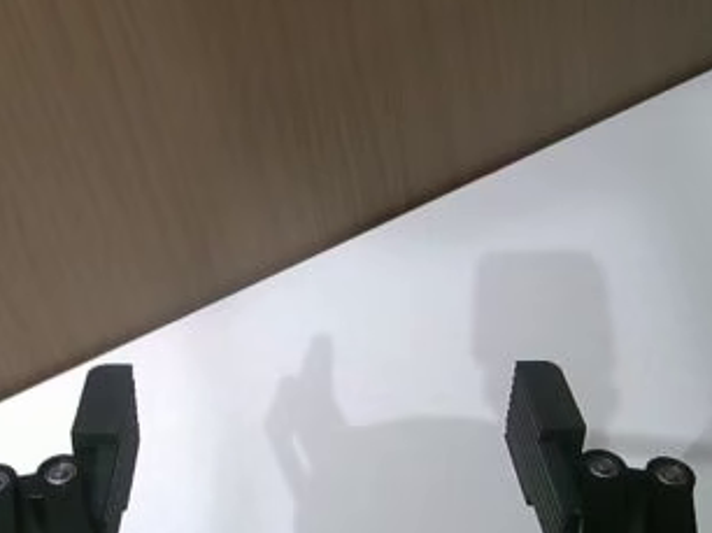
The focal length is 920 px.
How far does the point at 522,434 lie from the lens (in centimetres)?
17.6

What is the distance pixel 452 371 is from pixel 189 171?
0.14 meters

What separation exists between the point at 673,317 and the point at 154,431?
0.665ft

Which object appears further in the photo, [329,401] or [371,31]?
[371,31]

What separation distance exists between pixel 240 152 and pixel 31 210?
0.09 meters

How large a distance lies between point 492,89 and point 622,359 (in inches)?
6.44

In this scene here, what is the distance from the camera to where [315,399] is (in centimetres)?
35.4

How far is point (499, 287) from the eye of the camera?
390mm

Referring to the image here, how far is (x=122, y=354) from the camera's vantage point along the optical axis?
0.40 metres

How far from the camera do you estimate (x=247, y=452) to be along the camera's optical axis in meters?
0.34

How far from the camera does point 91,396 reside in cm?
17.1

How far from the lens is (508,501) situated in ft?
0.98

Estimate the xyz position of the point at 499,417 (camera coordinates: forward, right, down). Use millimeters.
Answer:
(329, 50, 53)

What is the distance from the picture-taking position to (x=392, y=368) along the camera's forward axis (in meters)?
0.36

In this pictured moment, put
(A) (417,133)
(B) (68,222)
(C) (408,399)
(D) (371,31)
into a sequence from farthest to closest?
(A) (417,133) > (D) (371,31) > (B) (68,222) > (C) (408,399)

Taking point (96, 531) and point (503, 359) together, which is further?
point (503, 359)

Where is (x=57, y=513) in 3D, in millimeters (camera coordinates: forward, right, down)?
(155, -51, 42)

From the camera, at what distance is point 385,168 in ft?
1.44

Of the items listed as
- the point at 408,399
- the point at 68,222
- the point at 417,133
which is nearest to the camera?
the point at 408,399

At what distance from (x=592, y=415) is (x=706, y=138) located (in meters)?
0.20

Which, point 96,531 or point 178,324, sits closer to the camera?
point 96,531

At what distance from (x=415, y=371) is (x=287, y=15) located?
0.15 meters

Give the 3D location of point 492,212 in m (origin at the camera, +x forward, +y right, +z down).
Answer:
(0.436, 0.063, -0.026)
